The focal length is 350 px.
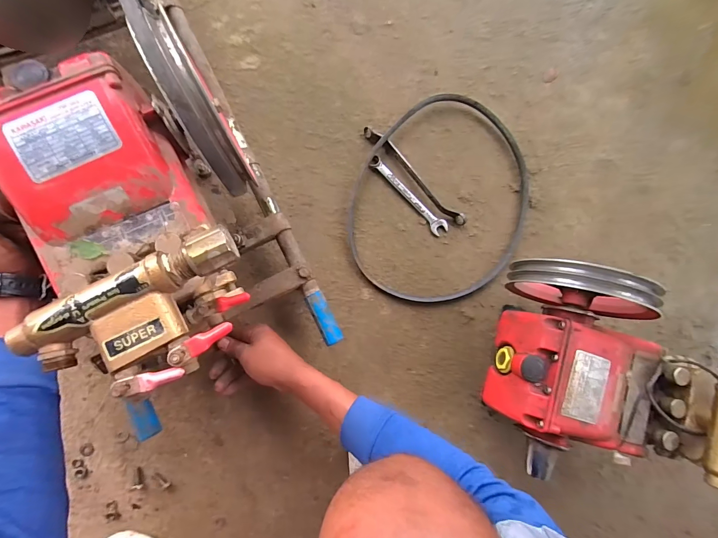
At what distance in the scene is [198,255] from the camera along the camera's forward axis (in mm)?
258

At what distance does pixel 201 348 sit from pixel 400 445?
0.251m

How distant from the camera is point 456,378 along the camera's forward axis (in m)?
0.590

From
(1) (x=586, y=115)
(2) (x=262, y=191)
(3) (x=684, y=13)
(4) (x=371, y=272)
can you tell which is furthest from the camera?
(3) (x=684, y=13)

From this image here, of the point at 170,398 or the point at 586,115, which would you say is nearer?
the point at 170,398

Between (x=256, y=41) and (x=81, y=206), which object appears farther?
(x=256, y=41)

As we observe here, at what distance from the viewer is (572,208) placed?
62.5 centimetres

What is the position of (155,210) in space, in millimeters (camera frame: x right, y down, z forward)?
(-194, -56, 331)

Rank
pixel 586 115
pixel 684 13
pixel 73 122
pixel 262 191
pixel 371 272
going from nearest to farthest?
pixel 73 122
pixel 262 191
pixel 371 272
pixel 586 115
pixel 684 13

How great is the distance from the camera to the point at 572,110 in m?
0.639

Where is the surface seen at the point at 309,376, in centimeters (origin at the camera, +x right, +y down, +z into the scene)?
(-6.4, 13.8, 44.3)

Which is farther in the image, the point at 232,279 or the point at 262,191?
the point at 262,191

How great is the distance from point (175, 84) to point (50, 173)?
0.141 metres

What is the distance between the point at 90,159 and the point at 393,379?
48.9cm

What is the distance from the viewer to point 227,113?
500mm

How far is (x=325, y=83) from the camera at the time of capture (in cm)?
58.4

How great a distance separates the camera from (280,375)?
0.448 meters

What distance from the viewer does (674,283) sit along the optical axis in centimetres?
63.2

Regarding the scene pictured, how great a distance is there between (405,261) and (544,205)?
0.272m

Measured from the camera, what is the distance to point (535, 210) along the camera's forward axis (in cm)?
61.5

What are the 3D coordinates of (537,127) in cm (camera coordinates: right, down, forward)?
(32.9, -26.1, 63.7)

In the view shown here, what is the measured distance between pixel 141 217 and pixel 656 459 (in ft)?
2.951

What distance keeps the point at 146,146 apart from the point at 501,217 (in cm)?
53.2
